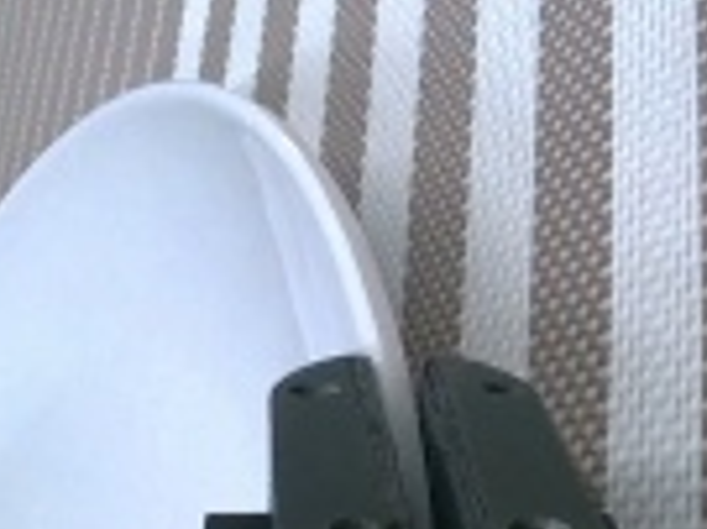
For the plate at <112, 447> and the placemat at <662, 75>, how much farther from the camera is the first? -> about 7 centimeters
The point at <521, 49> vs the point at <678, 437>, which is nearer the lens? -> the point at <678, 437>
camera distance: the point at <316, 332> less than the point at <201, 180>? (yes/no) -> yes
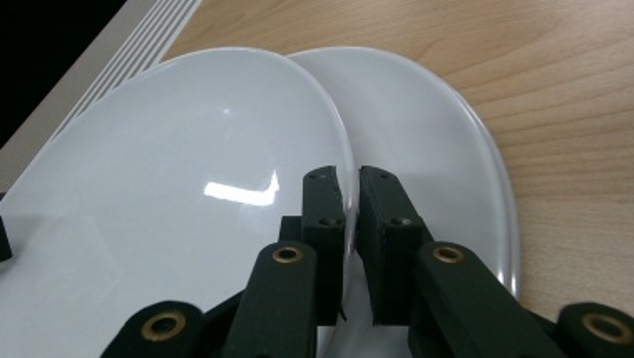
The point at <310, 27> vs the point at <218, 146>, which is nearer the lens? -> the point at <218, 146>
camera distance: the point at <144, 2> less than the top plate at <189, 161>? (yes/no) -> no
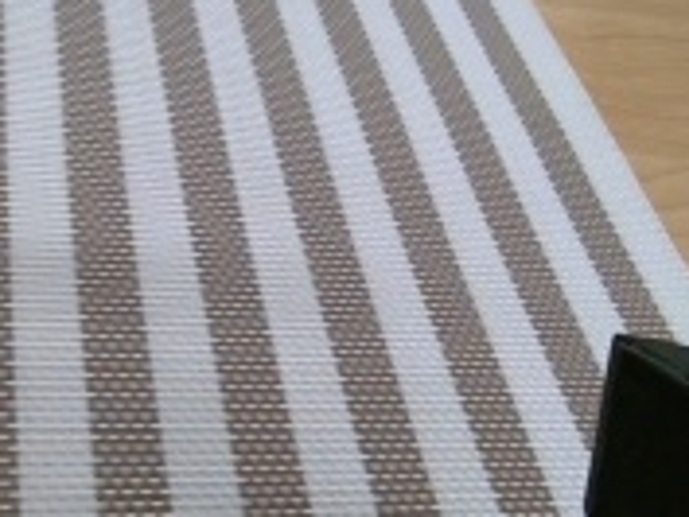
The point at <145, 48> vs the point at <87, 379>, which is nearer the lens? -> the point at <87, 379>
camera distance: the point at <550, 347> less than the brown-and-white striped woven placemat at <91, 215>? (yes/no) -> no
